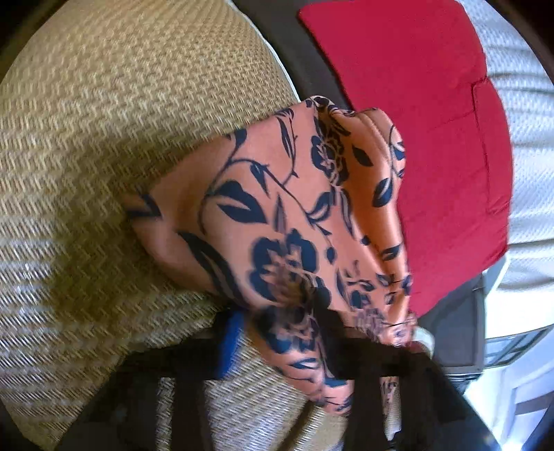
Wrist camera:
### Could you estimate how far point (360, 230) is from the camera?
roughly 7.1 inches

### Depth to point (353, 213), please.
roughly 7.0 inches

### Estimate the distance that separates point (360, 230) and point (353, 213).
roughly 0.7 inches

